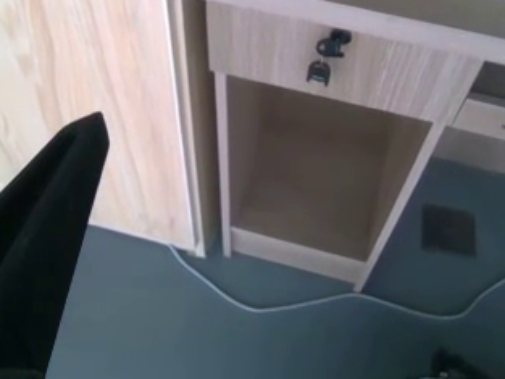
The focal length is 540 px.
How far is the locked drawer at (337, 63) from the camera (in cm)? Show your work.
Actual size ≈ 24.6 cm
Opposite edges: (208, 34), (438, 86)
Apparent size = sqrt((438 - 208)^2 + (86 - 34)^2) = 236 px
Distance from the camera = focal length * actual size / apparent size = 540 * 24.6 / 236 = 56.3 cm
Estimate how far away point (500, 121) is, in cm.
56.5
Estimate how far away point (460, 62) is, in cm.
51.6
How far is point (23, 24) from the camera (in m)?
0.603
